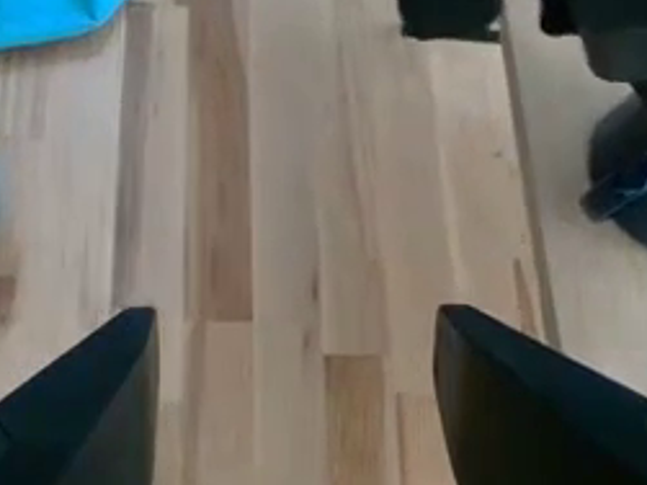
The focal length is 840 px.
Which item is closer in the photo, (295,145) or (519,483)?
(519,483)

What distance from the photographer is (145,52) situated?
1.883ft

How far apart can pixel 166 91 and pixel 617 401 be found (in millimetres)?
520

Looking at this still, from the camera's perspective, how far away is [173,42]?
1.911 ft

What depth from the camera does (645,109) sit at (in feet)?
1.328

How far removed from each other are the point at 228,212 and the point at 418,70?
19.1 cm

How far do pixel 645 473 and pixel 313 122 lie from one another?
1.749 feet

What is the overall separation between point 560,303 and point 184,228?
9.41 inches

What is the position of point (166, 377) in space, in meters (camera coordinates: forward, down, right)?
(0.501, 0.081, -0.096)

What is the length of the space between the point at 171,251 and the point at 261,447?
0.437ft

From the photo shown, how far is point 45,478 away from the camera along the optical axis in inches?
2.45

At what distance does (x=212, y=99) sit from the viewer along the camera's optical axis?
575 millimetres

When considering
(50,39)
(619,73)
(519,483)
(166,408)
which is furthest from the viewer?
(50,39)

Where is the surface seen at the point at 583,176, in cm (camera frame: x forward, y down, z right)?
(44.4, -3.4, 13.2)

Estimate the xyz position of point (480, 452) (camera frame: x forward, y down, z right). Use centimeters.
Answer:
(9.4, 2.3, 1.7)

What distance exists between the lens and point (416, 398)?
0.539m

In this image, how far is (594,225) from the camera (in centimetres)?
43.5

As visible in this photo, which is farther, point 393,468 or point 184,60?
point 184,60

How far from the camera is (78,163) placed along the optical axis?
1.746ft

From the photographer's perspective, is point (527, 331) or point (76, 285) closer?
point (76, 285)

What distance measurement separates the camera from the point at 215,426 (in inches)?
19.63

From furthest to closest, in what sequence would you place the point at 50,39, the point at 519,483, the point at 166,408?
the point at 50,39, the point at 166,408, the point at 519,483

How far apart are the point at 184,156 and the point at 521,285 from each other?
0.805 ft
